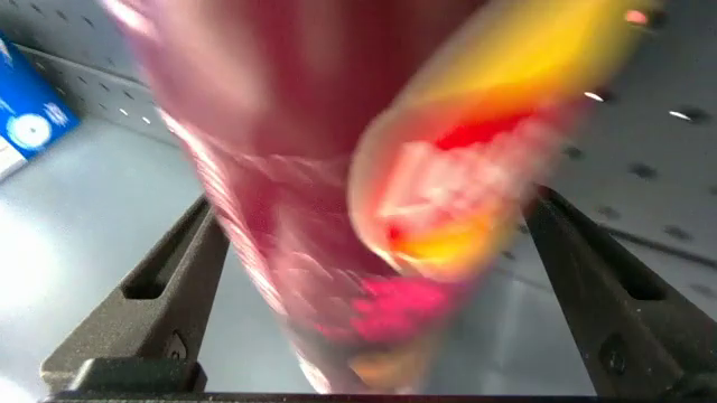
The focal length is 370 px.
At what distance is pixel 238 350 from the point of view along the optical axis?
18.5 centimetres

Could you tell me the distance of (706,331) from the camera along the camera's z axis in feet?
0.22

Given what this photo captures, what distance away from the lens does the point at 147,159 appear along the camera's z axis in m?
0.27

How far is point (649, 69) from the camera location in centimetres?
9.3

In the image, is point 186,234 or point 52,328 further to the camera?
point 52,328

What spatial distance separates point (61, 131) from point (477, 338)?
0.32 metres

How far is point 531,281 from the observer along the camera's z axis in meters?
0.18

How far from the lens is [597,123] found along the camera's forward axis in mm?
109

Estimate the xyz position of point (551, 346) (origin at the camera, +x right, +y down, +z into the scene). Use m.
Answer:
(0.094, 0.069, 0.173)

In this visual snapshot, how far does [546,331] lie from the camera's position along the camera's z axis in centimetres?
17.7

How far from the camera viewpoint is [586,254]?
8.5 centimetres

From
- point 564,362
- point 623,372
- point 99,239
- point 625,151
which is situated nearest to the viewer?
point 623,372

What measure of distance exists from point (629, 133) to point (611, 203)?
0.096 ft

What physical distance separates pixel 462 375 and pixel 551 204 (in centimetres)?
10.4

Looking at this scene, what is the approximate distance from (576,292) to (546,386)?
0.332ft

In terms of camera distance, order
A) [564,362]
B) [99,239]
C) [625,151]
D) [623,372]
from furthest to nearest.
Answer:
[99,239], [564,362], [625,151], [623,372]

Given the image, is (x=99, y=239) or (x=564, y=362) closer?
(x=564, y=362)

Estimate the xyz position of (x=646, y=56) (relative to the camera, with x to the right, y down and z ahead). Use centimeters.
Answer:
(7.4, -3.8, 9.1)

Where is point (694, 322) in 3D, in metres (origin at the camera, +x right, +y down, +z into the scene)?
(0.065, 0.023, 0.069)

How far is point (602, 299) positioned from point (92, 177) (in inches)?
12.52

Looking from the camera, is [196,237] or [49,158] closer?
[196,237]

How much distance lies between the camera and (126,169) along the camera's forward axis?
0.881ft

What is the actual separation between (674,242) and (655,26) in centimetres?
8.0
